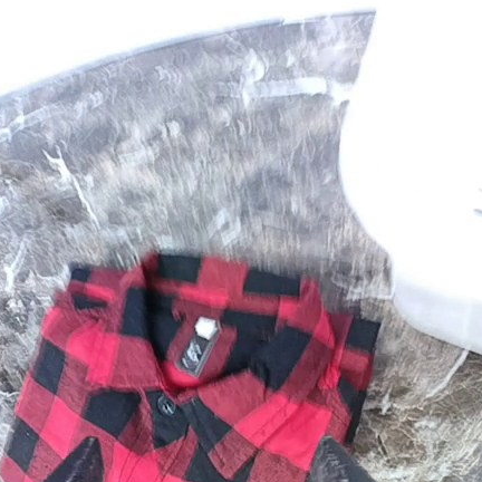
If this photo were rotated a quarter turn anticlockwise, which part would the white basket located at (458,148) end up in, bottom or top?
top
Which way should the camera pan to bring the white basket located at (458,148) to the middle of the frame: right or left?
right
